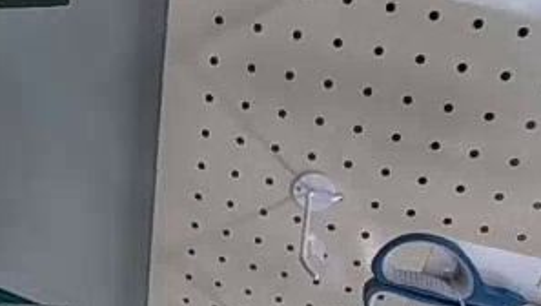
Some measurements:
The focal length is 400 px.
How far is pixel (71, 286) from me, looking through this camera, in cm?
44.9 cm
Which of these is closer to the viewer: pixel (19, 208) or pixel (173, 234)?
pixel (173, 234)
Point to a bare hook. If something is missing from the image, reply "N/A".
(312, 193)
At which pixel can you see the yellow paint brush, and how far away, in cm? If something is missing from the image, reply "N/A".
N/A
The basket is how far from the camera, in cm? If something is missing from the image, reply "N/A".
N/A
